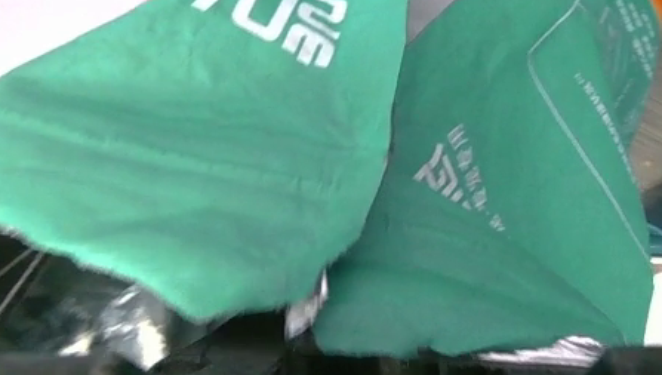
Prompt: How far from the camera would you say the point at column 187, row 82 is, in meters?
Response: 0.107

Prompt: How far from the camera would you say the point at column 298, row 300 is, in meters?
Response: 0.084

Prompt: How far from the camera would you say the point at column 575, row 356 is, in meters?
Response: 0.076

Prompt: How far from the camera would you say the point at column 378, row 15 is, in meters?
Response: 0.117

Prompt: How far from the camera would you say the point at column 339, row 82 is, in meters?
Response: 0.109

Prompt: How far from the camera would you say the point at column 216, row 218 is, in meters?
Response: 0.089

